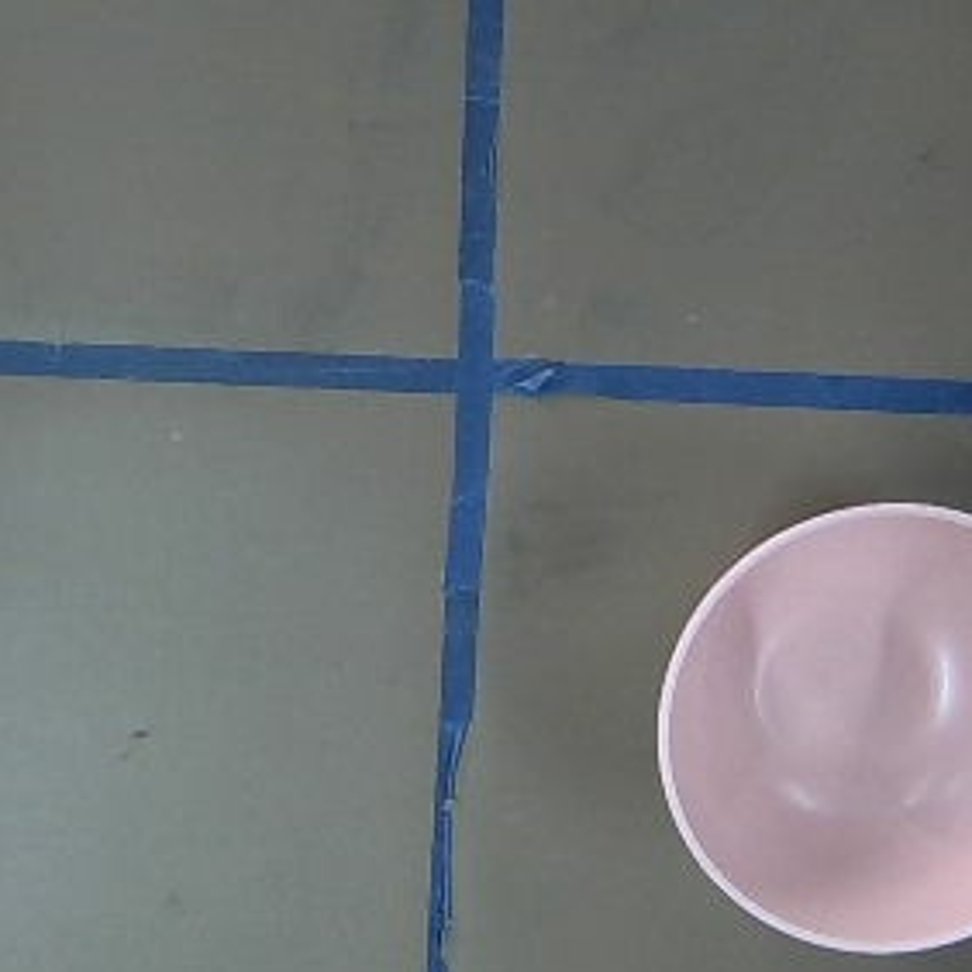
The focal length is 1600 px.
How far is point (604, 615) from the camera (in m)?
0.456
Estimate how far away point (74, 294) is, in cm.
44.1
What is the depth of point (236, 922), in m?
0.469
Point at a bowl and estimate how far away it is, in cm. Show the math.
Position in the image: (887, 739)
Endpoints: (889, 504), (889, 953)
Size in pixels = 953 − 504 = 449 px
True size ≈ 11.7 cm
Distance = focal length × true size ÷ size in pixels = 1600 × 11.7 ÷ 449 = 41.7 cm
